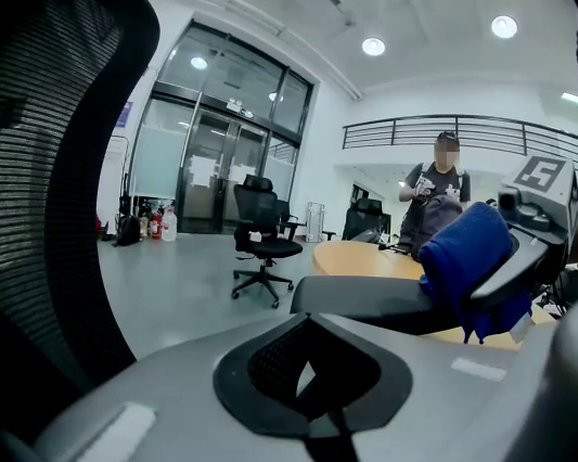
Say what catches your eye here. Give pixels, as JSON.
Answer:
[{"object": "cloth", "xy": [471, 262]}, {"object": "person", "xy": [440, 187]}]

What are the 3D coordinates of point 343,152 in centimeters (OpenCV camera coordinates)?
(152.6, -229.2, 431.2)

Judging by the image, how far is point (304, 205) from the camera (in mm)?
4193

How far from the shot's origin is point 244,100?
3003 mm

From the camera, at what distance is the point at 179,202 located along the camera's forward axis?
277.1cm

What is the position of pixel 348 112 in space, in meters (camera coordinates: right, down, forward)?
(1.778, -3.751, 4.279)

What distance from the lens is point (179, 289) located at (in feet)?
4.237

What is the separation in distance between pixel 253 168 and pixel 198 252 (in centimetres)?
212.8

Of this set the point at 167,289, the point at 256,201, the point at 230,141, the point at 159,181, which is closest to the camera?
the point at 167,289

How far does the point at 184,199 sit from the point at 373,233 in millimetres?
3152

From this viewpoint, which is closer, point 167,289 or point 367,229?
point 167,289

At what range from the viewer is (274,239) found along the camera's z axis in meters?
1.717

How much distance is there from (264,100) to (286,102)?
0.662 m

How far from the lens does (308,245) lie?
386.7 centimetres

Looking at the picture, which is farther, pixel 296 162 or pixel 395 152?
pixel 296 162

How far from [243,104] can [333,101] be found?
102.59 inches

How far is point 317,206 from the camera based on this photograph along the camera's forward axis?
4.426 metres

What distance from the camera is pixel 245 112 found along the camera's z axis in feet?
9.736
